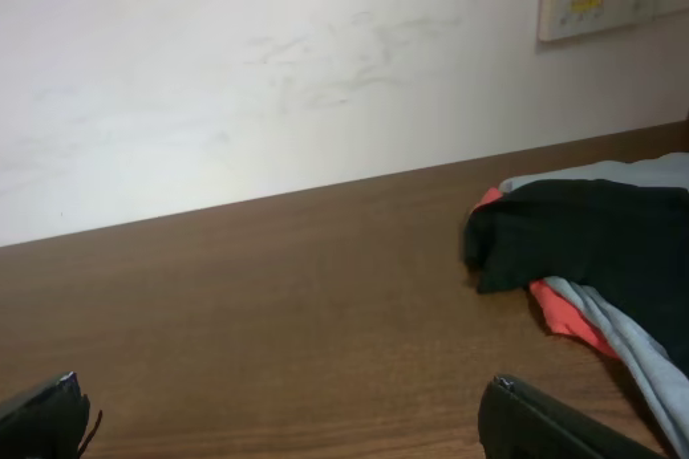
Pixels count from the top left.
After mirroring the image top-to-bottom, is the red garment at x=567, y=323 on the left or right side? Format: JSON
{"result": "right"}
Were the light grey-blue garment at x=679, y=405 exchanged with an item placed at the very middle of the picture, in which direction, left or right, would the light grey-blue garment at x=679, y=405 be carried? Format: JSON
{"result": "left"}
